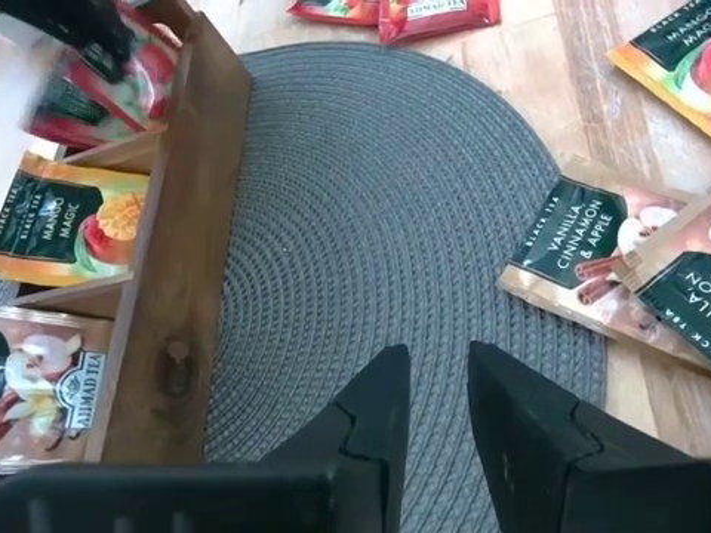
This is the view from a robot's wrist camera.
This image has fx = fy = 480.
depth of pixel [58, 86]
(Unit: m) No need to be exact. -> 0.26 m
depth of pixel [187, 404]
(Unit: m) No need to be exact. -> 0.20 m
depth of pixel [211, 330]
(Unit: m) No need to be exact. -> 0.23 m
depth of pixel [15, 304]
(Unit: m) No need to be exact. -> 0.21 m
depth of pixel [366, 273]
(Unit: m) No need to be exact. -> 0.21 m
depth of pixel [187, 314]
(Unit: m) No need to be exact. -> 0.21 m
